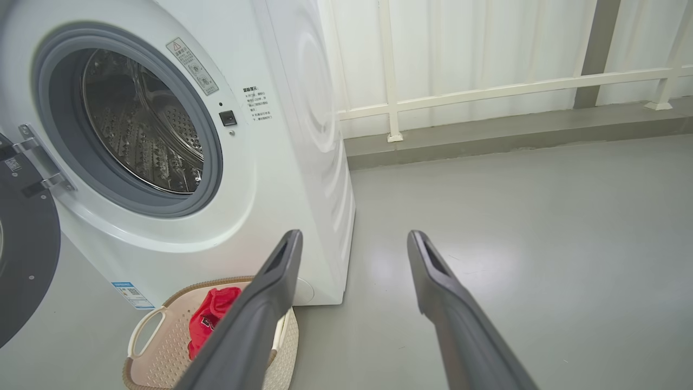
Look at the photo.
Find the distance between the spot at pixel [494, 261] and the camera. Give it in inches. 28.2 inches.
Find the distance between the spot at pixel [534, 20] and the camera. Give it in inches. 43.1 inches.
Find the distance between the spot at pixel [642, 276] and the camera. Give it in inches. 23.1 inches.
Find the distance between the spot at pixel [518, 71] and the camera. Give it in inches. 48.0 inches.
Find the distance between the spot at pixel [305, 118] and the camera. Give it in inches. 19.6 inches.
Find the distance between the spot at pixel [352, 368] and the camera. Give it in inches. 21.7 inches.
